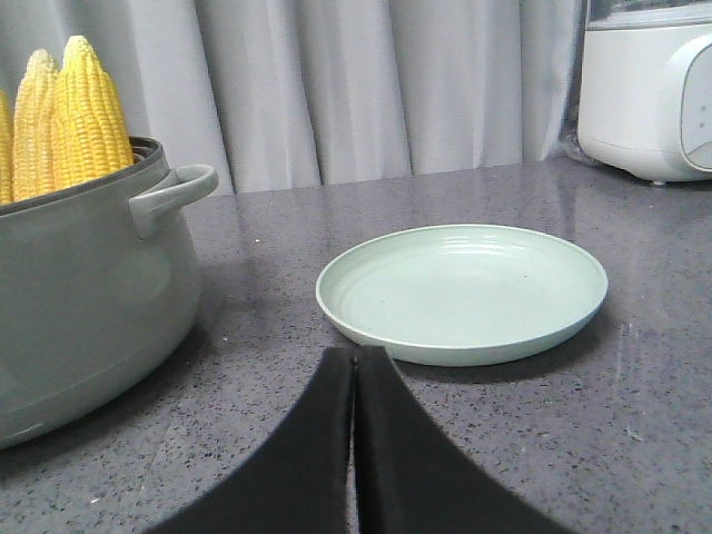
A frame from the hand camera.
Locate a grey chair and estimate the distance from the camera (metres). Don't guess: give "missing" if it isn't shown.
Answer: missing
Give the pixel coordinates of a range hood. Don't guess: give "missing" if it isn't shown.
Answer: missing
